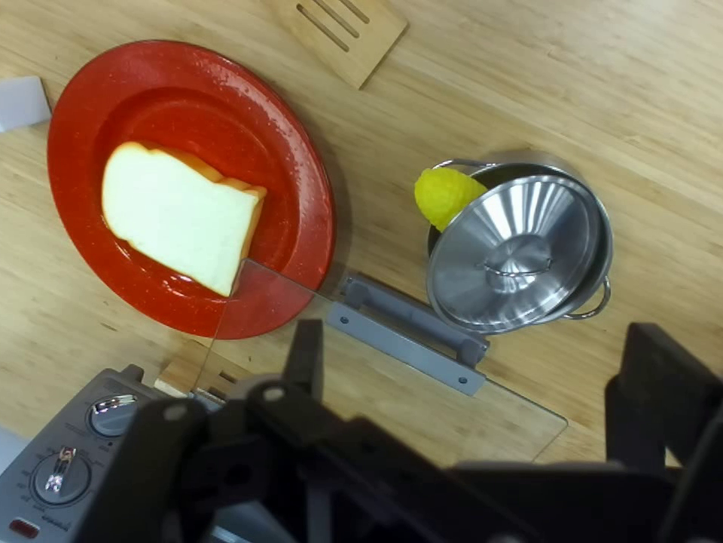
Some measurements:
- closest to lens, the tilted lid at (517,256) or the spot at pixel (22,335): tilted lid at (517,256)
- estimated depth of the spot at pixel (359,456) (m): 0.089
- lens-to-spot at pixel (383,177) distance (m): 0.436
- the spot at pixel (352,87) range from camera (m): 0.409
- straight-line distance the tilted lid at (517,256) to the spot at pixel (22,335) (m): 0.556
